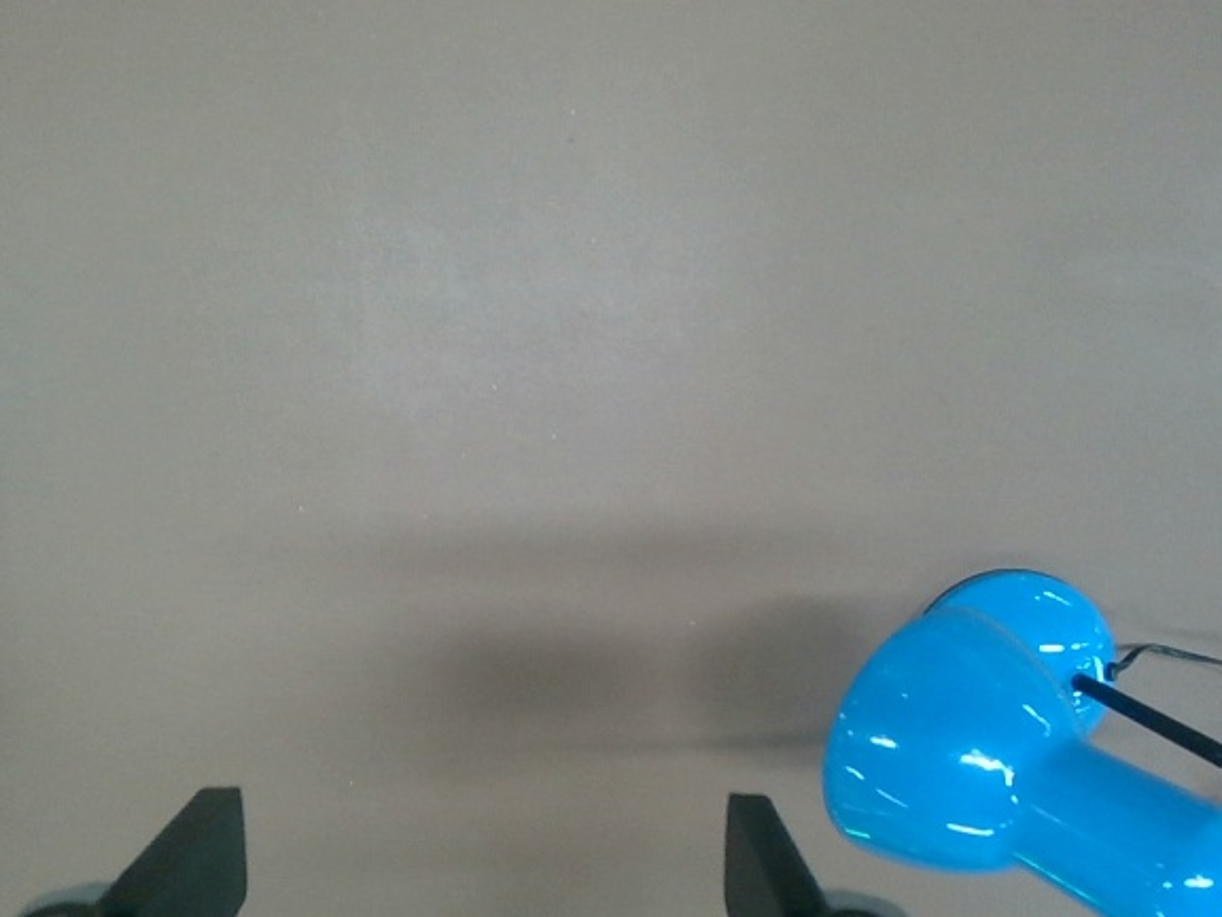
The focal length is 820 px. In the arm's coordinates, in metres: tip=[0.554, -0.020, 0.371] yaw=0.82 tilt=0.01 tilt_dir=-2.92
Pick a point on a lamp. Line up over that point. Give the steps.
Lamp: at (959, 765)
Where the gripper would land: (531, 541)
Gap right in the image ≈ 0.166 m
Gap up in the image ≈ -0.052 m
Image right, in the arm's axes = (cos(yaw), sin(yaw)) = (cos(0.82), sin(0.82)) = (0.682, 0.731)
Image up, in the arm's axes = (-sin(yaw), cos(yaw)) = (-0.731, 0.682)
Move = gap right × image right + gap up × image up = 0.166 × (0.682, 0.731) + (-0.052) × (-0.731, 0.682) = (0.151, 0.086) m
Goal = tip + move = (0.554, -0.020) + (0.151, 0.086) = (0.705, 0.066) m
Length of the move = √(0.151² + 0.086²) = 0.174 m
Lined up to begin with (within 0.02 m)? 0.174 ≥ 0.02, so no
